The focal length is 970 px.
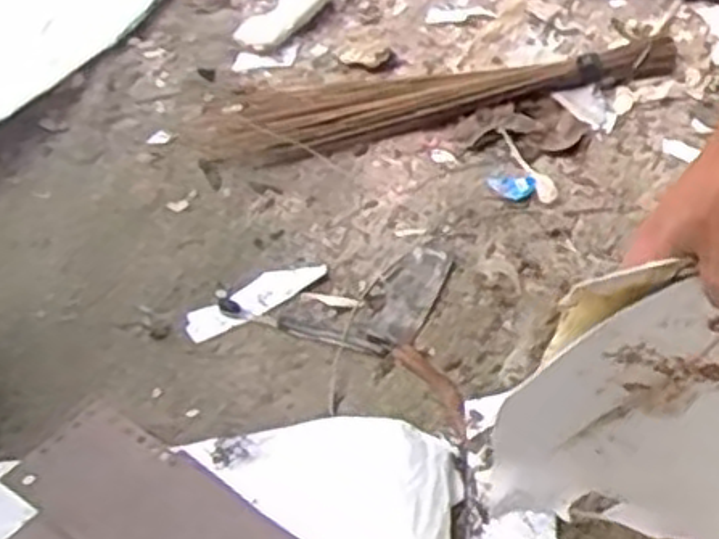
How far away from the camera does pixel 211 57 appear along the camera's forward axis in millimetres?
1395

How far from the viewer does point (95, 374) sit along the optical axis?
1073mm

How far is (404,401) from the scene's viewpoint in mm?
924

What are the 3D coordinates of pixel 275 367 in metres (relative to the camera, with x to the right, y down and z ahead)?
(-0.072, 0.096, 1.009)

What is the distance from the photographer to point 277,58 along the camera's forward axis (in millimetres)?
1366

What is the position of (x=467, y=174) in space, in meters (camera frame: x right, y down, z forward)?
(0.127, -0.109, 1.113)

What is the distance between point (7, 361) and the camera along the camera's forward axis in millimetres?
1110

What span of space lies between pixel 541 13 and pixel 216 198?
1.619 feet

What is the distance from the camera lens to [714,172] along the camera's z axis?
429mm

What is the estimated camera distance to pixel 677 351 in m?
0.57

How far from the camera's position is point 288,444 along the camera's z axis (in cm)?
90.4

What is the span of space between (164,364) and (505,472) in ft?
1.40

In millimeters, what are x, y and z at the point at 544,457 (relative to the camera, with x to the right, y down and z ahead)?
(142, 144, 730)

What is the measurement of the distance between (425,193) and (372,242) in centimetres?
8.6

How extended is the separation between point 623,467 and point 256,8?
0.96 m

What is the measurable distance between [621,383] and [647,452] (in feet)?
0.33

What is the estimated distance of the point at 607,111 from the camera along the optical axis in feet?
3.73

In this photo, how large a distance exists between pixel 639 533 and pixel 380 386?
284mm
